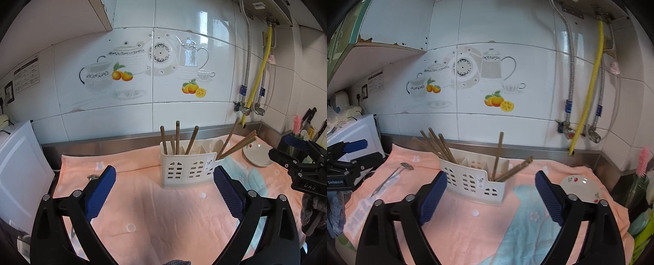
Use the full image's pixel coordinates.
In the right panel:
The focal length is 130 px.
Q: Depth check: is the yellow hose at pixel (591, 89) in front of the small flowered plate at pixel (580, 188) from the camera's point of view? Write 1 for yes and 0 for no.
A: 1
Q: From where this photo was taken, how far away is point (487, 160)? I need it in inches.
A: 13.8 in
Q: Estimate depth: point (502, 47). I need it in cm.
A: 31.7 cm
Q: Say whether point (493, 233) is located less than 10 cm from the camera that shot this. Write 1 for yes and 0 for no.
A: 0
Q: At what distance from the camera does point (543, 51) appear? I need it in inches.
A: 12.0 in
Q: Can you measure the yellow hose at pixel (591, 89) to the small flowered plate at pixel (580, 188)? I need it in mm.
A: 356 mm
